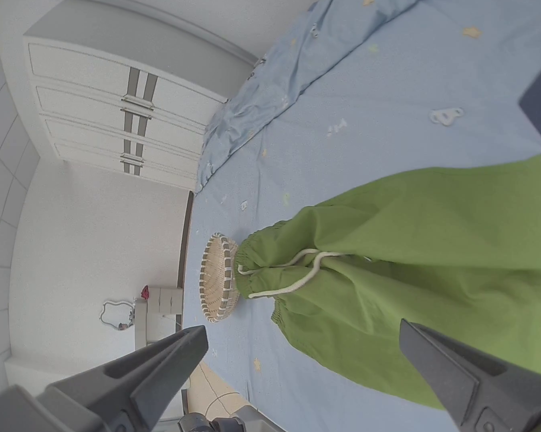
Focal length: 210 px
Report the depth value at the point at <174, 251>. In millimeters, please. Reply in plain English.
3357 mm.

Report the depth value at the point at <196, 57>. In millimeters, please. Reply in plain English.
1175 mm.

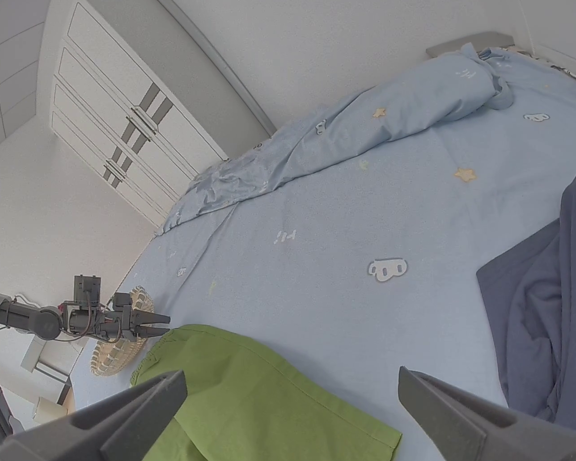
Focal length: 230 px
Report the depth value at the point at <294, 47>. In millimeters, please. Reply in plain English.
1230 mm.

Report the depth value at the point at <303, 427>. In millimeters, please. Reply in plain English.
160 mm.

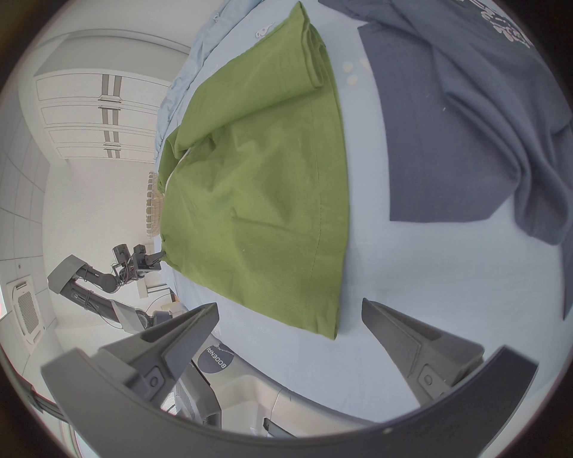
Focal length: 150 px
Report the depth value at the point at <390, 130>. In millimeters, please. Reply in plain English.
78 mm.

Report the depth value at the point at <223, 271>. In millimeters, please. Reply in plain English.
199 mm.

